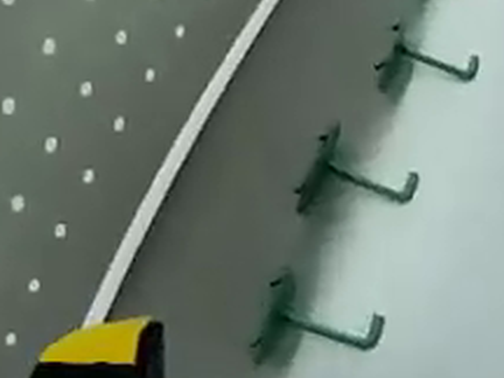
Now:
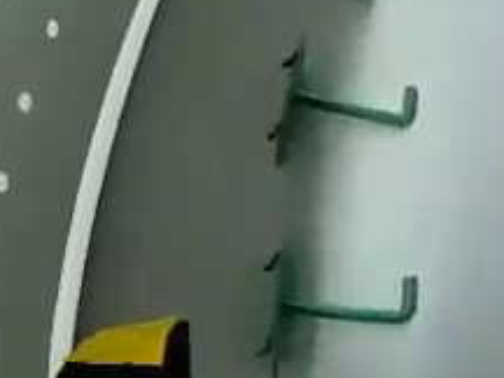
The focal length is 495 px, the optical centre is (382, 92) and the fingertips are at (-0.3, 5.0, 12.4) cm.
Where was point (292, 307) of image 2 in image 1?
[285, 318]
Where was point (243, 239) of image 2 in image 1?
[260, 261]
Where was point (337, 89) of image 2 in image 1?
[355, 167]
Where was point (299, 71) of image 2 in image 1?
[332, 145]
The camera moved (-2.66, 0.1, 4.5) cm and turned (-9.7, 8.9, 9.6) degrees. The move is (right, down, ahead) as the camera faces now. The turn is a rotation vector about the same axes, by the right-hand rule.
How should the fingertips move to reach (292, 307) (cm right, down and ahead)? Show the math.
Match in image 1: (285, 318)
Lens distortion: too large to triangulate
Depth by eye ≈ 14.4 cm
Right of the camera ≈ -2.9 cm
Down from the camera ≈ 6.8 cm
From the fingertips = (right, down, depth) − fingertips = (-2.9, 6.8, 14.4) − (-0.3, 5.0, 12.4) = (-2.6, 1.8, 2.0) cm
If I closed now, would that point be between the fingertips? no
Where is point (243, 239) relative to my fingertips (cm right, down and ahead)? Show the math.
Match in image 1: (260, 261)
Lens distortion: too large to triangulate
Depth by eye ≈ 15.3 cm
Right of the camera ≈ -4.6 cm
Down from the camera ≈ 4.8 cm
From the fingertips = (right, down, depth) − fingertips = (-4.6, 4.8, 15.3) − (-0.3, 5.0, 12.4) = (-4.3, -0.2, 2.9) cm
If I closed now, would that point be between the fingertips? no
